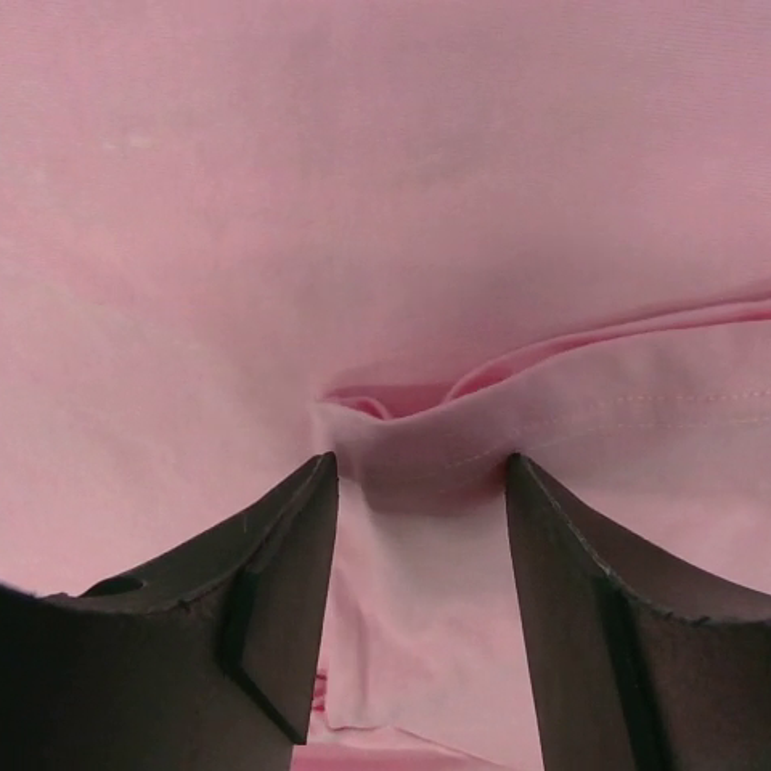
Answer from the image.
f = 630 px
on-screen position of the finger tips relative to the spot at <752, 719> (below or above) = Above
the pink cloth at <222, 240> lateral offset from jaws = Left by 4 centimeters
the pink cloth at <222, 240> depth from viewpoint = 14 centimeters
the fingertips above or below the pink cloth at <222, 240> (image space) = Below
